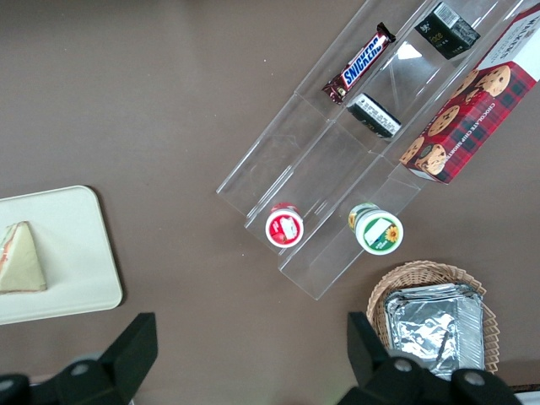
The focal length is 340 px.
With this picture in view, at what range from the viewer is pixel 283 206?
46.2 cm

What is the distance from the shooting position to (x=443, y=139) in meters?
0.406

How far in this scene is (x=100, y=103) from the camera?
1.997ft

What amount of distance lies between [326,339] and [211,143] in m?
0.449

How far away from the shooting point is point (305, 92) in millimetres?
590

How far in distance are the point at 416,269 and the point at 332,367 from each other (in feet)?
0.874

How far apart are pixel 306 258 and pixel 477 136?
337 mm

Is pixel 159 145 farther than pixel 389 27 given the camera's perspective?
Yes

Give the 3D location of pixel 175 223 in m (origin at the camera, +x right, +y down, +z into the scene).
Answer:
(-0.193, 0.045, 0.647)

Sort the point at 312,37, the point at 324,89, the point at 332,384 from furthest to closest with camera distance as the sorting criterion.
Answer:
the point at 332,384 > the point at 312,37 > the point at 324,89

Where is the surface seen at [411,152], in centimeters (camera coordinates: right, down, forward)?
(19.7, -6.9, 48.7)

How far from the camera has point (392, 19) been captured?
55.5 cm

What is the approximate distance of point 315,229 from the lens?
0.564 metres

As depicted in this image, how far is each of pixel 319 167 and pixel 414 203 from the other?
0.189 meters

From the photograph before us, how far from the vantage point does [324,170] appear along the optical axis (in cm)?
61.5

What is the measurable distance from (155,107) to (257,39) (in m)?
0.218

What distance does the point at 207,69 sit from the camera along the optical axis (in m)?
0.590

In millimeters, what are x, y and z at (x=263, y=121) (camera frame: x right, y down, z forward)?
(-21, -143, 605)

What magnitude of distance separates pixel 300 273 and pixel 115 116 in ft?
1.454

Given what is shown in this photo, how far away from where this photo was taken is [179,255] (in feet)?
2.159

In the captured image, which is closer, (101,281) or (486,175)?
(486,175)

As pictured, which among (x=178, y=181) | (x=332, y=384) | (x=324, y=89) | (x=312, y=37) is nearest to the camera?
(x=324, y=89)

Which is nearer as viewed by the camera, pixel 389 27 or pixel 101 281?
pixel 389 27
